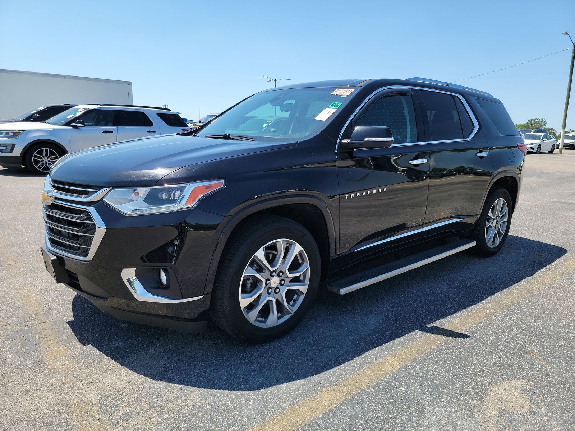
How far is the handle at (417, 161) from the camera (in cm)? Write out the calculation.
Edges: (408, 162), (427, 160)
True size: about 15.3 cm
Size in pixels = sqrt((427 - 408)^2 + (162 - 160)^2) = 19 px
Focal length: about 400 px
Depth = focal length * true size / size in pixels = 400 * 15.3 / 19 = 322.1 cm
